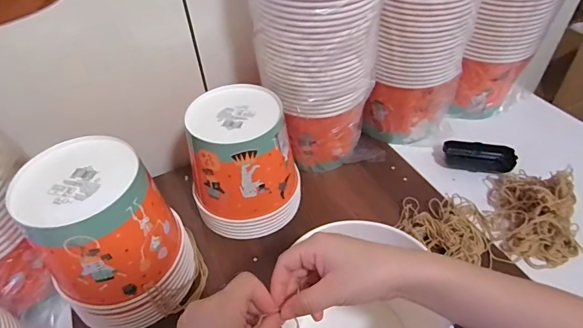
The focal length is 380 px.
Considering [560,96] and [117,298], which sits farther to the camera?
[560,96]

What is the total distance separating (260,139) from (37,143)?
1.114 feet

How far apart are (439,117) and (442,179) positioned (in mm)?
114

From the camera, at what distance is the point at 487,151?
65.3 centimetres

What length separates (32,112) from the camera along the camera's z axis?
20.95 inches

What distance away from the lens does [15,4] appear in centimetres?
43.5

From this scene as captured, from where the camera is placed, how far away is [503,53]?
630 millimetres

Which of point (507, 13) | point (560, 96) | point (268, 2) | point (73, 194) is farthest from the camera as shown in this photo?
point (560, 96)

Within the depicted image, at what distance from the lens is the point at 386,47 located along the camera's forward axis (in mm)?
562

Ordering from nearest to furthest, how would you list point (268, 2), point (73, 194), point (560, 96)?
point (73, 194)
point (268, 2)
point (560, 96)

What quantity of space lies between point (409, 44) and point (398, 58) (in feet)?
0.08

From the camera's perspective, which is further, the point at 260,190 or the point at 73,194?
the point at 260,190

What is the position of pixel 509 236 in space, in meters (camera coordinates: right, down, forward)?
(0.308, 0.102, 0.541)

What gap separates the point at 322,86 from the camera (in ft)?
1.66

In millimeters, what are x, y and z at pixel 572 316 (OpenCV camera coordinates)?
(223, 122, 303)

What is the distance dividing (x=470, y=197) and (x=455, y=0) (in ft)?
0.98

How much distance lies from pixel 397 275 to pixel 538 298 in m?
0.12

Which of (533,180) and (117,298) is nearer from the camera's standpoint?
(117,298)

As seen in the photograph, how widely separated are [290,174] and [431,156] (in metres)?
0.28

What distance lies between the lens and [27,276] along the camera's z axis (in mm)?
449

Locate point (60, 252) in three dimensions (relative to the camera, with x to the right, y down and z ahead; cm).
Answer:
(-22.9, 8.8, 37.1)

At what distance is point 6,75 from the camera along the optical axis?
19.45 inches

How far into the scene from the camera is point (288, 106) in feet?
1.76
